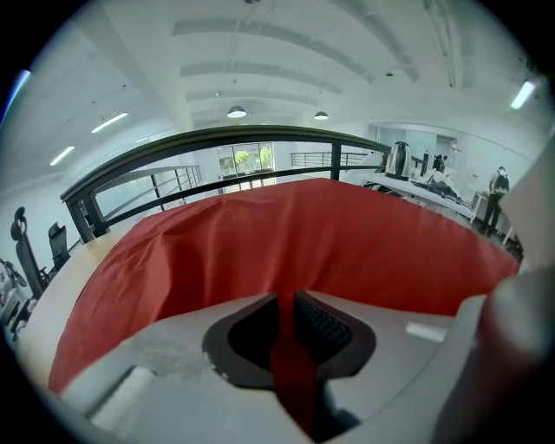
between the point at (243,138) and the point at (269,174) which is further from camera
In terms of distance to the camera, between the point at (243,138) and the point at (269,174) the larger belongs to the point at (269,174).
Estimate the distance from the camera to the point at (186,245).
The depth of the point at (186,245) is 19.1 cm.
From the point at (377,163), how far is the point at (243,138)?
Straight-line distance, the point at (377,163) to the point at (243,138): 478.9 cm.
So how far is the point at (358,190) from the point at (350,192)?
In the real scene, the point at (358,190) and the point at (350,192) are separated by 5.0 cm, point to point.
